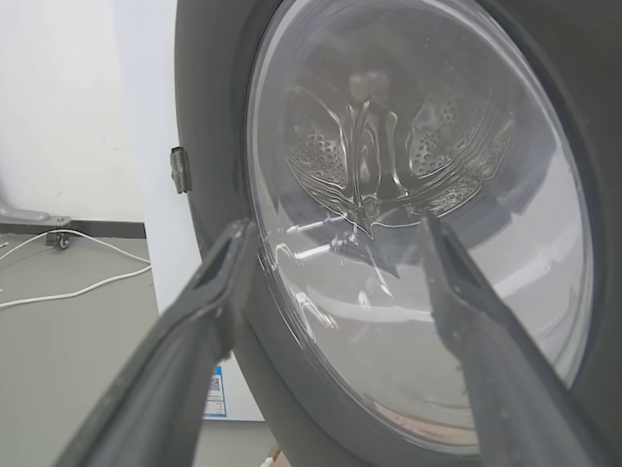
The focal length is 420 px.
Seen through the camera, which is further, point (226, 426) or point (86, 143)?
point (86, 143)

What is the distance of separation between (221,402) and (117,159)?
0.740m

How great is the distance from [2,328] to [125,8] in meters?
0.821

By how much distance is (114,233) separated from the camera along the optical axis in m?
1.236

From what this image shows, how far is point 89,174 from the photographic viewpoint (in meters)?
1.145

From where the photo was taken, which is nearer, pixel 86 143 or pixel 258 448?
pixel 258 448

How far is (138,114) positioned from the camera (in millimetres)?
447

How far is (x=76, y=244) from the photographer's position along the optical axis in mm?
1219

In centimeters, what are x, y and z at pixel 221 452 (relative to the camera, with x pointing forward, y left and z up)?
(66.9, 13.6, -33.7)

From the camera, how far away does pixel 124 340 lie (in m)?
0.891

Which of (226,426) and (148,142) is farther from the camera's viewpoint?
(226,426)

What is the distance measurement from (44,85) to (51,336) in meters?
0.595

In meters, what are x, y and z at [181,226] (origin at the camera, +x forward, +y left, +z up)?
(0.510, 0.154, 0.009)

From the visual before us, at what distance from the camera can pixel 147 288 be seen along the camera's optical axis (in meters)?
1.037

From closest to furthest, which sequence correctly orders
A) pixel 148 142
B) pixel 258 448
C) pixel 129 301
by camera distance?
pixel 148 142 → pixel 258 448 → pixel 129 301

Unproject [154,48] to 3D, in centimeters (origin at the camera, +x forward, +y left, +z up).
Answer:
(41.2, 15.4, 18.3)

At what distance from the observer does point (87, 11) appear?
36.76 inches

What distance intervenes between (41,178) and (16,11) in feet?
1.379

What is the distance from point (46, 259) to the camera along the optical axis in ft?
3.778

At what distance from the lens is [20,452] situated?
0.680 m

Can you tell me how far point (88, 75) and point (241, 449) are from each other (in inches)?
35.25

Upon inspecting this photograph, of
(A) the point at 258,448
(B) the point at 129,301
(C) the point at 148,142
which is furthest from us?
(B) the point at 129,301

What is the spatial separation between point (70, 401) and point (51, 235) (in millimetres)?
606
